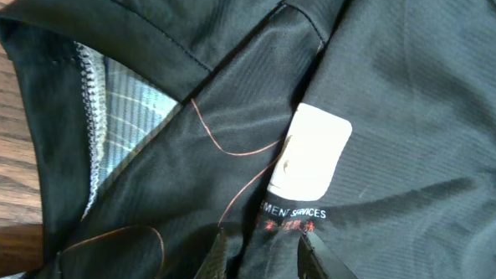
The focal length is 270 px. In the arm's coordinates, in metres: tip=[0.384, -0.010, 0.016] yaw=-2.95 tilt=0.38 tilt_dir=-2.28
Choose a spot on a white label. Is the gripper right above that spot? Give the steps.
White label: at (319, 131)
Where the gripper would land: (242, 205)
Error right in the image ≈ 0.040 m
Error up in the image ≈ 0.032 m
Image right, in the arm's axes = (cos(yaw), sin(yaw)) = (cos(-2.95), sin(-2.95)) = (-0.982, -0.190)
Image up, in the arm's axes = (-sin(yaw), cos(yaw)) = (0.190, -0.982)
Move = error right × image right + error up × image up = 0.040 × (-0.982, -0.190) + 0.032 × (0.190, -0.982) = (-0.033, -0.039) m
New position = tip + move = (0.384, -0.010) + (-0.033, -0.039) = (0.351, -0.049) m
Length of the move = √((-0.033)² + (-0.039)²) = 0.051 m
Lined up (within 0.02 m)? 0.051 ≥ 0.02, so no
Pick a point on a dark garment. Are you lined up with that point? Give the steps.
Dark garment: at (409, 64)
Where the gripper would land: (242, 205)
Error right in the image ≈ 0.088 m
Error up in the image ≈ 0.065 m
Image right, in the arm's axes = (cos(yaw), sin(yaw)) = (cos(-2.95), sin(-2.95)) = (-0.982, -0.190)
Image up, in the arm's axes = (-sin(yaw), cos(yaw)) = (0.190, -0.982)
Move = error right × image right + error up × image up = 0.088 × (-0.982, -0.190) + 0.065 × (0.190, -0.982) = (-0.074, -0.081) m
New position = tip + move = (0.384, -0.010) + (-0.074, -0.081) = (0.310, -0.091) m
Length of the move = √((-0.074)² + (-0.081)²) = 0.110 m
Lined up (within 0.02 m)? 0.110 ≥ 0.02, so no
